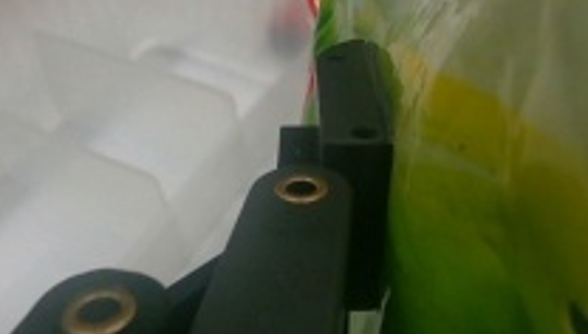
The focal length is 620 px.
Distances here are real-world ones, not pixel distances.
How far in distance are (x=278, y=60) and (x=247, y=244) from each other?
313 millimetres

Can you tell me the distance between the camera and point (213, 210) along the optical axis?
0.982ft

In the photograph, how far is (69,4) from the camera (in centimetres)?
34.9

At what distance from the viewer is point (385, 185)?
0.086 metres

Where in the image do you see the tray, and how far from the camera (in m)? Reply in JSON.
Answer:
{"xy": [15, 140], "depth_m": 0.304}

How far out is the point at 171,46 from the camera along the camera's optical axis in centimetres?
41.4

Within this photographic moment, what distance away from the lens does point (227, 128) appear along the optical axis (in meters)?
0.298

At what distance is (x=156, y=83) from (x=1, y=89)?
0.094 m

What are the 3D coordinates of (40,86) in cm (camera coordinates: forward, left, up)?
(35.2, 14.2, 4.6)

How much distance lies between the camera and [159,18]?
0.400 metres

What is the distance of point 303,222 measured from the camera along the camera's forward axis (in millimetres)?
74

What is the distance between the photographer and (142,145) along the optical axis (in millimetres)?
347

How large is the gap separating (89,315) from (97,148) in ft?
0.992

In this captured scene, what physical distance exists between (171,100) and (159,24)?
119 millimetres

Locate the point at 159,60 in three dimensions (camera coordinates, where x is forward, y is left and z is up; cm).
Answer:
(40.6, 8.8, 7.1)

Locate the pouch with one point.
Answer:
[521,123]

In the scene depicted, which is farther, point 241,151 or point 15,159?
point 15,159
